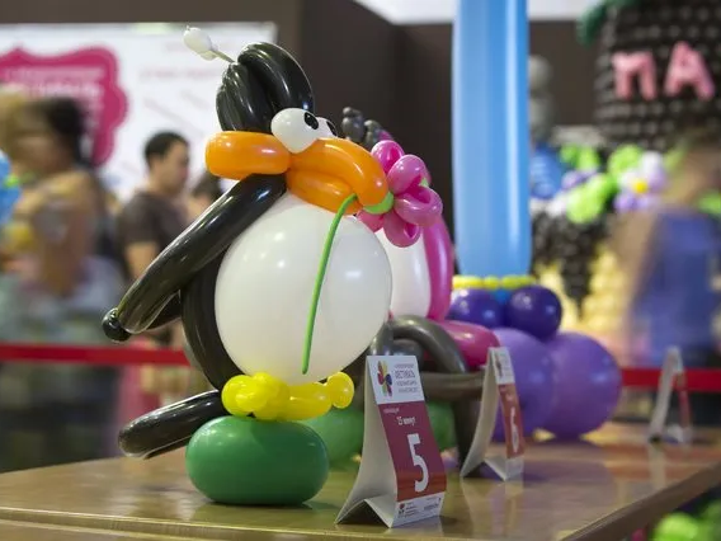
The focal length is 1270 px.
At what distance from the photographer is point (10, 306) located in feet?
19.5

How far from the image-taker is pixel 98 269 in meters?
5.87

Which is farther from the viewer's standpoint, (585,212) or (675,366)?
(585,212)

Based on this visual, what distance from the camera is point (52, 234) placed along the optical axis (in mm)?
5885

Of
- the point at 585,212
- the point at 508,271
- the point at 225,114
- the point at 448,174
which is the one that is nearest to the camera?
the point at 225,114

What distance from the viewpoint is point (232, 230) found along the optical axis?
1.55 meters

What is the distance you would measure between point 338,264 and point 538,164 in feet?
15.5

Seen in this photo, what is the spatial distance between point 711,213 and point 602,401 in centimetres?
258

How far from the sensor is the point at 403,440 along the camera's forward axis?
1445 millimetres

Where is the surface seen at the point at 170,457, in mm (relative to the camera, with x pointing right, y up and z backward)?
(-327, -323, -2199)

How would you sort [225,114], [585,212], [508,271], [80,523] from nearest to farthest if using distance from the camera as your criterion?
[80,523] → [225,114] → [508,271] → [585,212]

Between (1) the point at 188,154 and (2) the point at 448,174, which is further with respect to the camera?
(2) the point at 448,174

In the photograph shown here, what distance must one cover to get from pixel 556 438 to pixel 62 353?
2.72 m

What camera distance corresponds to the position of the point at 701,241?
5.05 metres

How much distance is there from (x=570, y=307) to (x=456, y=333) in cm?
371

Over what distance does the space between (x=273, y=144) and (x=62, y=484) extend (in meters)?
0.53

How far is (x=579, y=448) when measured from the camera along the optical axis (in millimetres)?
2594

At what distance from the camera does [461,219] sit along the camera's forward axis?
114 inches

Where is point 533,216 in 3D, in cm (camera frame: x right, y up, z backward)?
(81, 25, -594)

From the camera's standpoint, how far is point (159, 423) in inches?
63.1

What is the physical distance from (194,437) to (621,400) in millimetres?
3220

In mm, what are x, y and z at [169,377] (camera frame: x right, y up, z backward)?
(-813, -457, -5426)

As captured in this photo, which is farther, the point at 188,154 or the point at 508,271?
the point at 188,154
